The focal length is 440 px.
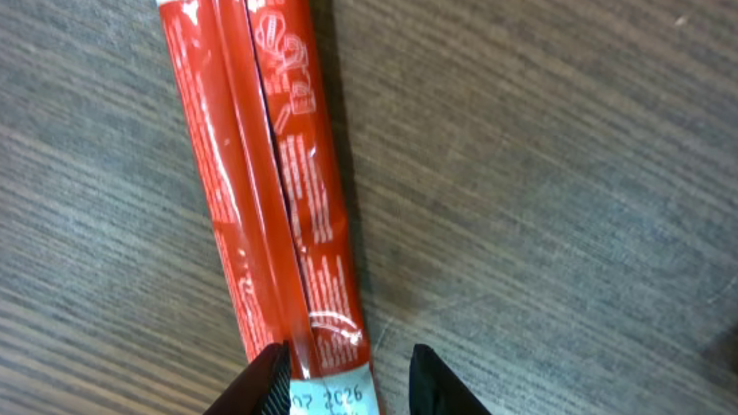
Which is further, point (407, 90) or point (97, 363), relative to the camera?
point (97, 363)

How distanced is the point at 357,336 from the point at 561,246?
0.050 m

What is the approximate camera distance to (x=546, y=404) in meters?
0.113

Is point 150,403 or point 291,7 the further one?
point 150,403

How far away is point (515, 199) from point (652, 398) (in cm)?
6.5

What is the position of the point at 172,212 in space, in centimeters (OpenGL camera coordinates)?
(-4.6, -0.1, -10.0)

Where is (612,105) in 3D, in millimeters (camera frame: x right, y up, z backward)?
(49, 21, -90)

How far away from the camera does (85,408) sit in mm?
120

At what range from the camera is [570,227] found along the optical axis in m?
0.098

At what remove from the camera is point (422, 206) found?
0.321 ft

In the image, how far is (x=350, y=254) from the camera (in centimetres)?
9.7

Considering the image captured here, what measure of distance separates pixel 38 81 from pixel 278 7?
0.191 feet

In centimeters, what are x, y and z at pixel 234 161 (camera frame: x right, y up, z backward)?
(-2.7, 0.9, -8.6)

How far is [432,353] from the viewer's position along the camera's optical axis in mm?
86

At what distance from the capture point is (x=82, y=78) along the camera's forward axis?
91 mm

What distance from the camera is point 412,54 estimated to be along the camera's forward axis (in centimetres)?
8.8

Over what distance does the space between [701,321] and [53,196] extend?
0.156 metres

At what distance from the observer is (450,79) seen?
0.089 metres

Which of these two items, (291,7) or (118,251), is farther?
(118,251)

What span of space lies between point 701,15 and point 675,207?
3.8 centimetres

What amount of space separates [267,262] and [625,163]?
7.9 cm
